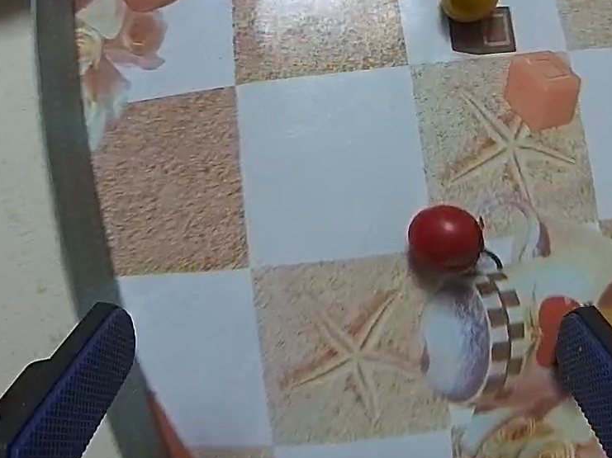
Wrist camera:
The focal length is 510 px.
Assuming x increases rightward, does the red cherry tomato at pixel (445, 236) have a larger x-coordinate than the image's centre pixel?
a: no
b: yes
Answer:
b
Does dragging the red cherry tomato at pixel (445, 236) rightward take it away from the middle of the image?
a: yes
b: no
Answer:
a
